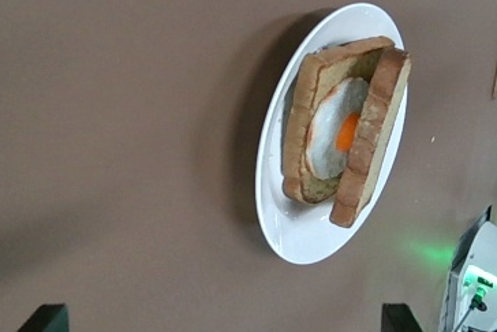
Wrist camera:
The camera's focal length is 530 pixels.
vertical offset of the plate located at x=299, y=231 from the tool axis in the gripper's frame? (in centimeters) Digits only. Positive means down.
6.0
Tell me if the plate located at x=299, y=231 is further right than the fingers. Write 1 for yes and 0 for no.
1
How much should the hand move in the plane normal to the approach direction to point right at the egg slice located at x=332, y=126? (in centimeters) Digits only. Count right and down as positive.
(6.7, -3.2)
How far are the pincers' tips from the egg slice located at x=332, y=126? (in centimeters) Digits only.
26.4
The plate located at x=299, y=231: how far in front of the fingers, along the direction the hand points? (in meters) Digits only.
0.276
